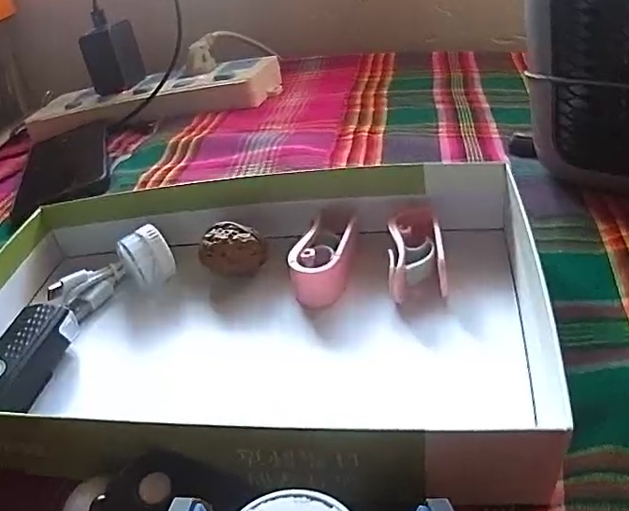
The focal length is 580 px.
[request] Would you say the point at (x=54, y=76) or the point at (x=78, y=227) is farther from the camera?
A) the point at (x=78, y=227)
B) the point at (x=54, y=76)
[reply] B
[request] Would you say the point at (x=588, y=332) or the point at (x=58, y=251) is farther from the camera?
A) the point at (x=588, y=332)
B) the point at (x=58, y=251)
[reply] B
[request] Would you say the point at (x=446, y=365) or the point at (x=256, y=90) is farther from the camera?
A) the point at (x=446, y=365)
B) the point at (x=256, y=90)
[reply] B
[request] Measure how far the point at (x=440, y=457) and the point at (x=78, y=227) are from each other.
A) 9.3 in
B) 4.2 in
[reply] A
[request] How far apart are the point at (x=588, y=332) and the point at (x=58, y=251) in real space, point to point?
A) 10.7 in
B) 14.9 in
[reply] A
